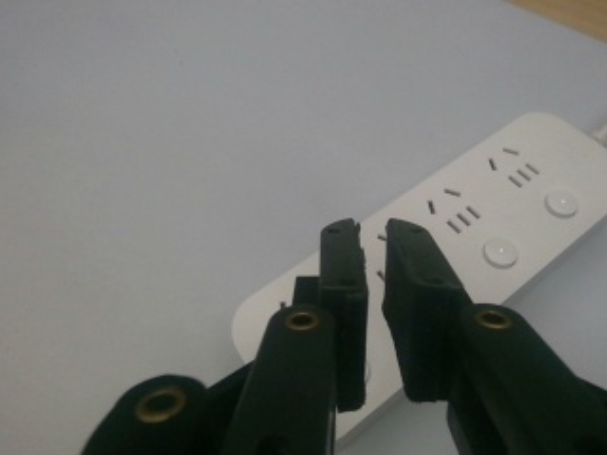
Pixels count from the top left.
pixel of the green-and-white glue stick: Not in view.
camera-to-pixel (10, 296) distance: 0.225 metres.
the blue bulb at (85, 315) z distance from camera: Not in this picture.
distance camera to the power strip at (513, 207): 0.191 metres.
